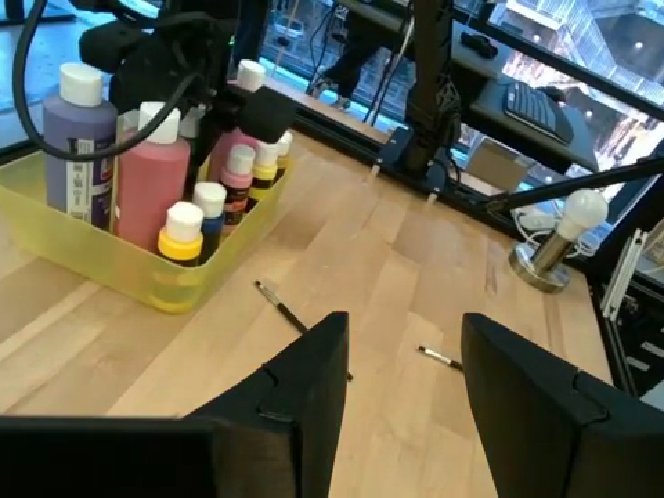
The translucent yellow tray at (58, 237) sits 0.362 m from the gripper's fingertips.
To bring the jaws onto the tall pink bottle at (154, 165) vertically in the wrist view, the gripper should travel 0.003 m up.
Taken left-right from the claw, the purple bottle at (79, 115) is located 0.222 m to the left.
With respect to the fingers, the tall pink bottle at (154, 165) is located on the left.
In the gripper's frame, the purple bottle at (79, 115) sits relative to its pointing line, up or down, at 0.039 m up.
